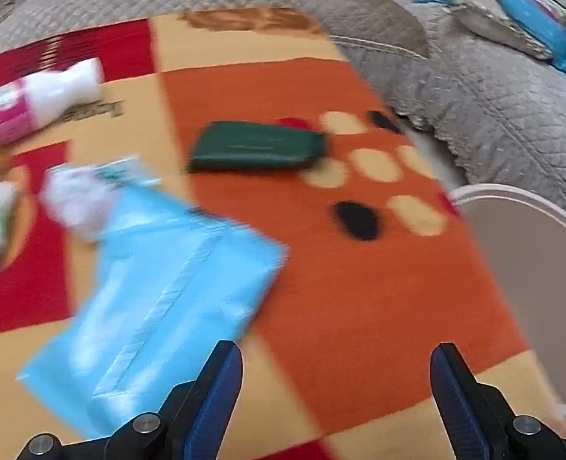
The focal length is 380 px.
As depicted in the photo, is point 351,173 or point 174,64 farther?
point 174,64

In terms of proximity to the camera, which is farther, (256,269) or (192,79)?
(192,79)

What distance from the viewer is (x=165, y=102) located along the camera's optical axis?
29.8 centimetres

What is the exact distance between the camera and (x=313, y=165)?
25.6cm

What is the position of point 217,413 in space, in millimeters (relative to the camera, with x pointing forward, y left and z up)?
(91, 18, -47)

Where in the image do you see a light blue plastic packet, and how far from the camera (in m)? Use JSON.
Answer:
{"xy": [168, 313], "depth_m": 0.154}

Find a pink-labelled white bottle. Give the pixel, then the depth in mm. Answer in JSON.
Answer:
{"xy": [38, 99], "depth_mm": 248}

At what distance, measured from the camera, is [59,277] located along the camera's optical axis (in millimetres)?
189

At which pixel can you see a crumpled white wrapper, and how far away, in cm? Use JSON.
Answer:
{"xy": [78, 195], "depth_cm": 18.6}

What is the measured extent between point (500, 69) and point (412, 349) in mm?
920

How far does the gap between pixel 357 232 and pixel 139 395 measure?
5.86 inches

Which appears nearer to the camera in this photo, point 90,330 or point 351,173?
point 90,330

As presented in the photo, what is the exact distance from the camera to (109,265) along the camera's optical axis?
0.16 m

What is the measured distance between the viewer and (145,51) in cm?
36.5

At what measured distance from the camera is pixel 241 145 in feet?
0.80

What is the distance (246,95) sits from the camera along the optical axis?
1.017 ft

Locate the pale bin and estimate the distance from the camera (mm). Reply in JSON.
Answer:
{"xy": [545, 276], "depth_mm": 401}

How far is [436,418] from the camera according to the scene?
15.2cm

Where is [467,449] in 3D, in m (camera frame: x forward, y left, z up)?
(0.071, -0.042, -0.052)

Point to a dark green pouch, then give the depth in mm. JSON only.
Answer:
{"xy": [254, 145], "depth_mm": 244}

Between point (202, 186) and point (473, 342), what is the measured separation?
0.18m

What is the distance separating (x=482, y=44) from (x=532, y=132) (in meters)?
0.34
